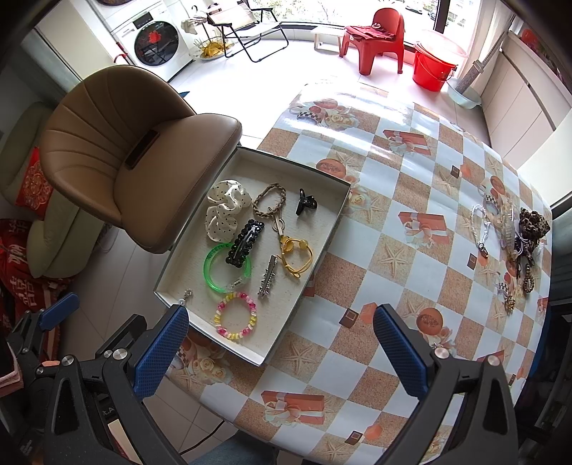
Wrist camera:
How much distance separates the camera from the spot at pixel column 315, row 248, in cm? 32.4 cm.
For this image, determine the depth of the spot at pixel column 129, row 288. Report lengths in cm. 100.2 cm.
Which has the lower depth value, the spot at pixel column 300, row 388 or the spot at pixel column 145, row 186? The spot at pixel column 300, row 388.
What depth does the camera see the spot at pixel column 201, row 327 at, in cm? 29.7 cm.
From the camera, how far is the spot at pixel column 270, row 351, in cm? 27.8 cm.
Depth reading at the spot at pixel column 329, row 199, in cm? 33.9 cm.
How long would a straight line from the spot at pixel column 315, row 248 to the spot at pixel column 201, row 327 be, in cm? 20.9 cm.
